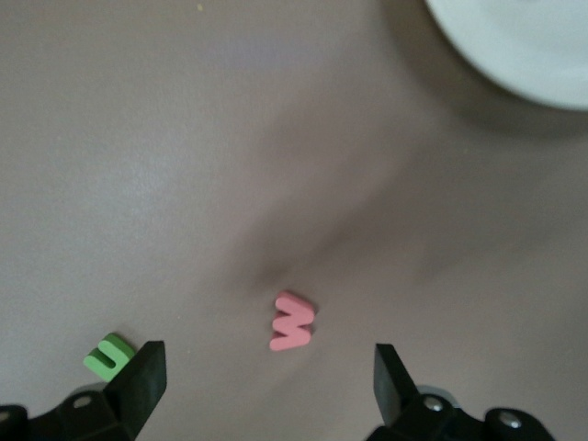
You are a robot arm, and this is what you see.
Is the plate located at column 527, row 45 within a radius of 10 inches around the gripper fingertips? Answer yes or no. yes
